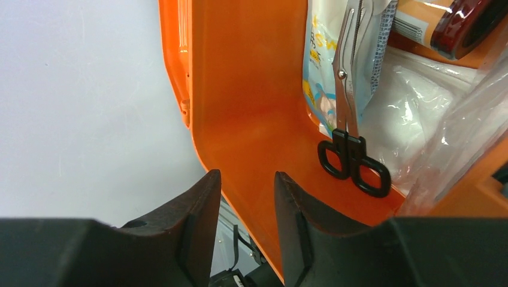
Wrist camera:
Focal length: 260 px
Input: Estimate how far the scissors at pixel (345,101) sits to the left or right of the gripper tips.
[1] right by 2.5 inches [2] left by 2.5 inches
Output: 1
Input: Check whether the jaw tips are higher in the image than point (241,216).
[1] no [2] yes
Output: 2
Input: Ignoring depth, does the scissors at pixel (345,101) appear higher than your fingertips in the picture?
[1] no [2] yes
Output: 2
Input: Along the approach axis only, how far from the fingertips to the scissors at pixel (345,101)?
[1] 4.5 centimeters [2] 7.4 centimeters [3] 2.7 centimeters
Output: 1
